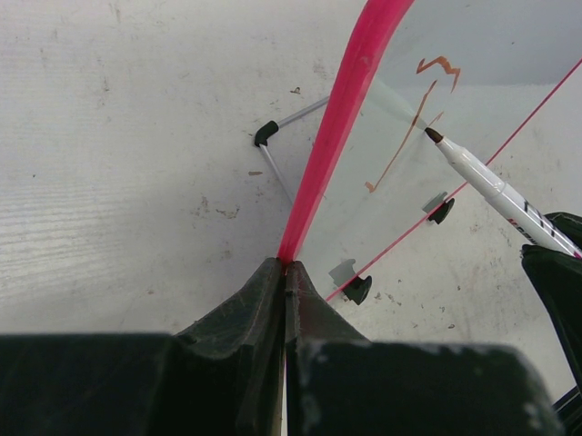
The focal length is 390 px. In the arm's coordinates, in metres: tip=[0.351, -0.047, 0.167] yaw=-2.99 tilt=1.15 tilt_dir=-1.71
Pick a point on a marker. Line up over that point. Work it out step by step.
Marker: pixel (503, 197)
Going straight down, the gripper lands at: (173, 278)
Gap right in the picture ≈ 0.064 m
Gap up in the picture ≈ 0.026 m
Picture right, in the arm's axes = (cos(yaw), sin(yaw)) = (cos(-2.99), sin(-2.99)) = (-0.989, -0.151)
Picture up, in the arm's axes = (-sin(yaw), cos(yaw)) = (0.151, -0.989)
Move = gap right × picture right + gap up × picture up = 0.064 × (-0.989, -0.151) + 0.026 × (0.151, -0.989) = (-0.059, -0.035) m
Target = tip + move = (0.351, -0.047) + (-0.059, -0.035) = (0.292, -0.082) m
Distance to move = √((-0.059)² + (-0.035)²) = 0.069 m
Lined up before the move (within 0.02 m)? 0.069 ≥ 0.02, so no
